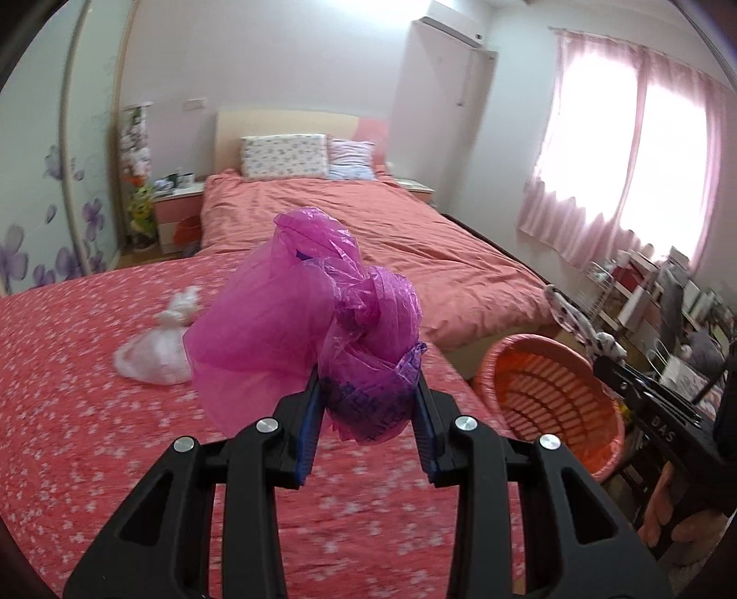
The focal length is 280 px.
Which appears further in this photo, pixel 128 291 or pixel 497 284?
pixel 497 284

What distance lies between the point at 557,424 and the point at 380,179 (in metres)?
2.24

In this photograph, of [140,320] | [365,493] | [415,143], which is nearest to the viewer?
[365,493]

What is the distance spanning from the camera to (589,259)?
1.80 m

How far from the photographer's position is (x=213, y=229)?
1.21 m

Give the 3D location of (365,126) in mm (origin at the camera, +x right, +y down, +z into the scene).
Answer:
(-24, -1549, 2199)

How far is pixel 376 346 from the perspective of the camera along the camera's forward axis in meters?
0.11

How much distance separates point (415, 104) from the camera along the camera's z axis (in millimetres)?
2309

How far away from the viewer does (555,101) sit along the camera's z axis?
1693 millimetres

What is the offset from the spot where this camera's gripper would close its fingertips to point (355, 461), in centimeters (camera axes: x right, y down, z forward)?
(-1.1, 10.5, 8.9)

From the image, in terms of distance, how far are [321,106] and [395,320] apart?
8.295ft

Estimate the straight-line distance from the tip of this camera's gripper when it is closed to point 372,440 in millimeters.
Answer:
34

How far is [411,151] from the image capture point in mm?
2617

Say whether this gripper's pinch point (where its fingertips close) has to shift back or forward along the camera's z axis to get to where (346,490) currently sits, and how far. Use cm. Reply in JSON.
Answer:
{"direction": "forward", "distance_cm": 6.5}

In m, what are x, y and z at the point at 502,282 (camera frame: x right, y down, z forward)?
(0.582, -0.080, 1.130)

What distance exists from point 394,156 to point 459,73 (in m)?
1.30

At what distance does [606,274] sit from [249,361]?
220.4cm

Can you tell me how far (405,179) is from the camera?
2.78 metres

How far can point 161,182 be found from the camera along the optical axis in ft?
5.10

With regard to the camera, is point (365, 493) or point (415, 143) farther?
point (415, 143)

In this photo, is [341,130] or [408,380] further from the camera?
[341,130]

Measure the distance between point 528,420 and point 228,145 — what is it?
7.794 feet

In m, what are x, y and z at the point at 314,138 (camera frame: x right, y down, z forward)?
(-0.418, -1.277, 1.960)

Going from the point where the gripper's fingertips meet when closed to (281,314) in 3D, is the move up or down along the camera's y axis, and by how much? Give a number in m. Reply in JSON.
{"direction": "up", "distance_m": 0.029}

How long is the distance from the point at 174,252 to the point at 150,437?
203.8cm

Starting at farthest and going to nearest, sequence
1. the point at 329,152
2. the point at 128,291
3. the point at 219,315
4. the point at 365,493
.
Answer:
the point at 329,152, the point at 128,291, the point at 365,493, the point at 219,315

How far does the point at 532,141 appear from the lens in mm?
2102
